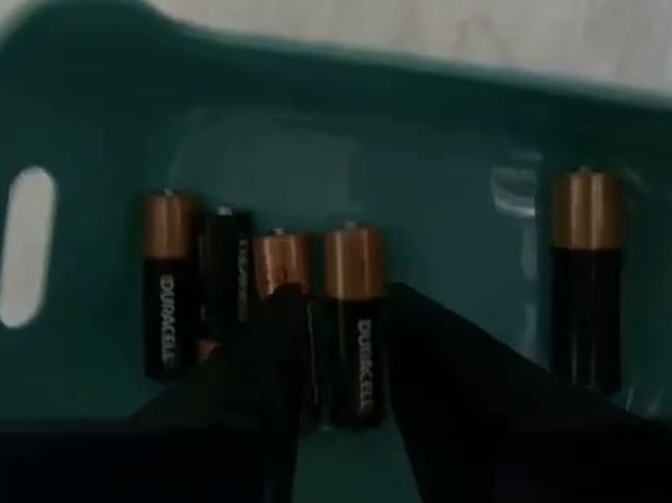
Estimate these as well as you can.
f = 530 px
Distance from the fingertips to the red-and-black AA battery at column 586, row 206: 5.9 centimeters.
